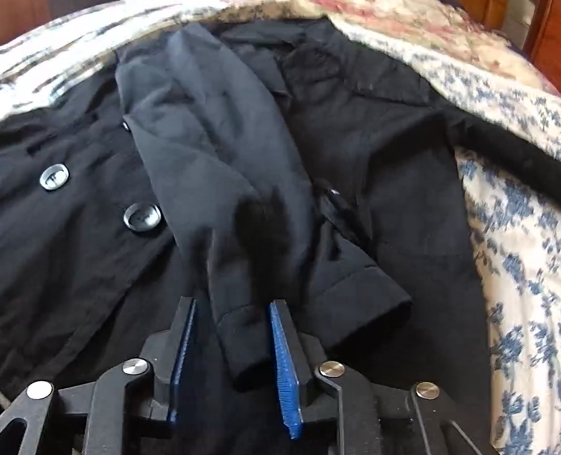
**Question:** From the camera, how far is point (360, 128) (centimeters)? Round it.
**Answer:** 30 centimeters.

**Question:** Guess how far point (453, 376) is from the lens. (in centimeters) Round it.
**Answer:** 14 centimeters.

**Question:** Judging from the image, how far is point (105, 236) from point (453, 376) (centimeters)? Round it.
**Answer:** 21 centimeters.

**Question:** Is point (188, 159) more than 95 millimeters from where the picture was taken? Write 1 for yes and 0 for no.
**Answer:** 1

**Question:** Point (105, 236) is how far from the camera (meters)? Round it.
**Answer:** 0.17 meters.

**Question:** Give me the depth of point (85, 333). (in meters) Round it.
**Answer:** 0.14 meters.

